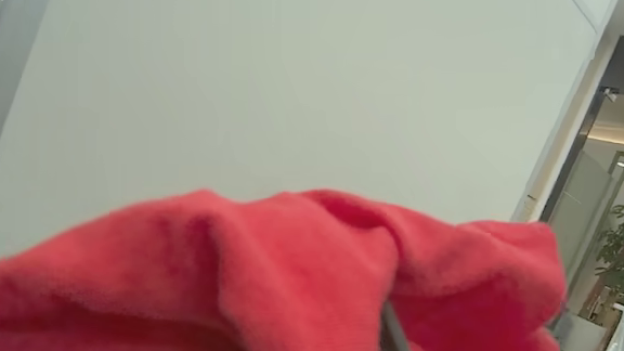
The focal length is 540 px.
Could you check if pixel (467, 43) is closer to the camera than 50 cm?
no
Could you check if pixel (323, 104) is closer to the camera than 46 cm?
no
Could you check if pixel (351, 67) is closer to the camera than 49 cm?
no
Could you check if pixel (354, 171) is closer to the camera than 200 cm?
yes
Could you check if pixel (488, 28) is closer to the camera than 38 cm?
no
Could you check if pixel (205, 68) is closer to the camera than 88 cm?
yes
